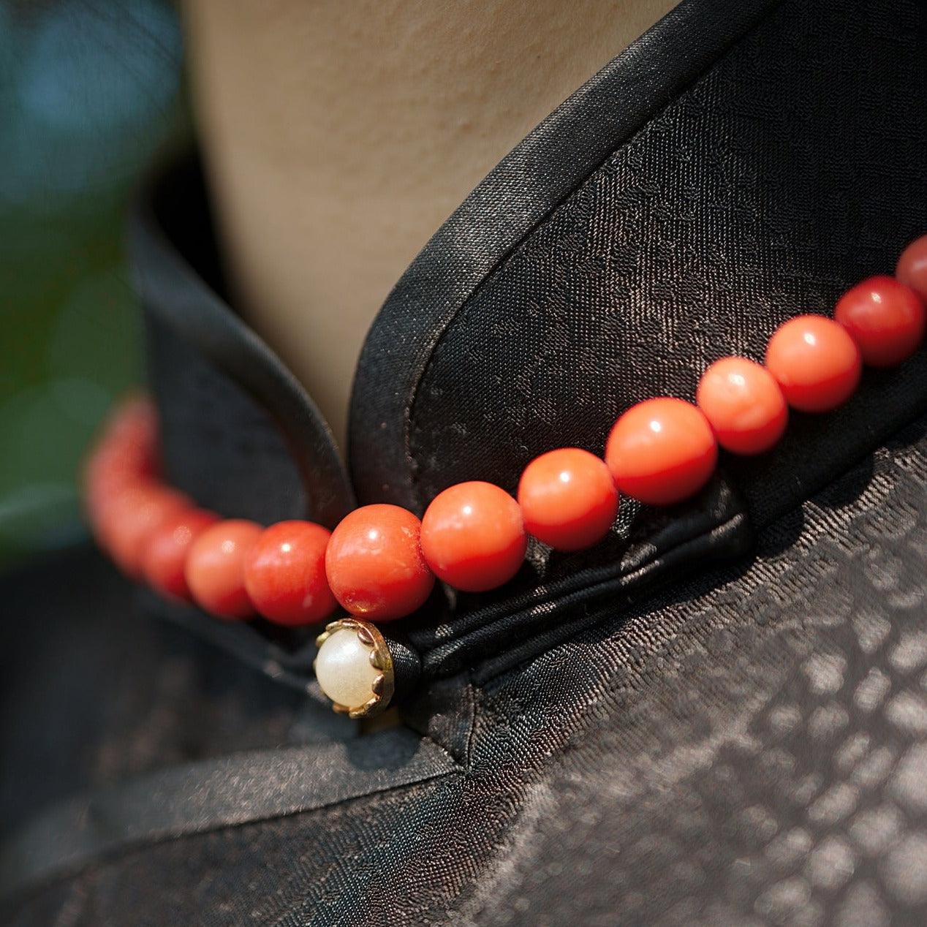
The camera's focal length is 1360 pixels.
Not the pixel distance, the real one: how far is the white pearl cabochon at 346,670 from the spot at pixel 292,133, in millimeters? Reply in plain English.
The direct distance between the white pearl cabochon at 346,670 and the spot at pixel 292,133 works out to 63 millimetres.
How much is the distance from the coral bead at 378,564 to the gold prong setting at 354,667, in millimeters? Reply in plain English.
The vector from the coral bead at 378,564 to the gold prong setting at 354,667 has a length of 11 millimetres.
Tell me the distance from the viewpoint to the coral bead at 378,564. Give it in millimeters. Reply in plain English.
From the lens, the coral bead at 378,564 is about 139 millimetres away.
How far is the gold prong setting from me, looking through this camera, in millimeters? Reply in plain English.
From where the picture was taken, the gold prong setting is about 141 millimetres away.
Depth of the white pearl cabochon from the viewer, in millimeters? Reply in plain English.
The white pearl cabochon has a depth from the camera of 141 millimetres.
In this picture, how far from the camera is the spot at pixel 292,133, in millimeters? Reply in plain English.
The depth at the spot at pixel 292,133 is 159 millimetres.
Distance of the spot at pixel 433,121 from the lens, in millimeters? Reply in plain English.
Measured from the camera, the spot at pixel 433,121 is 148 millimetres away.
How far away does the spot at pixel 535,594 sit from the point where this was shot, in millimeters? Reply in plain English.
The spot at pixel 535,594 is at a depth of 140 millimetres.
